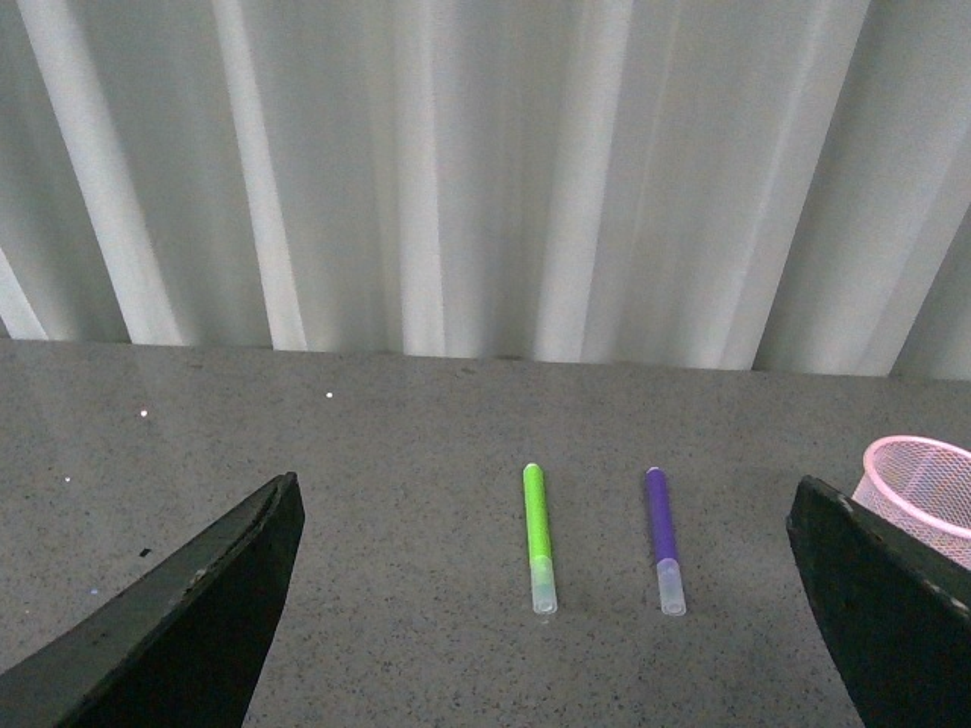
Before approaching the purple pen at column 663, row 537, how far must I move horizontally and vertically to be lined up in m? No need to be exact. Answer: 0.12 right, 0.26 down
How much approach distance remains between the fingertips and the purple pen at column 663, row 537 in m? No need to be exact. Answer: 0.25
Is the green pen at column 536, row 534 inside 0.64 m of the manipulator's finger tips? Answer: Yes
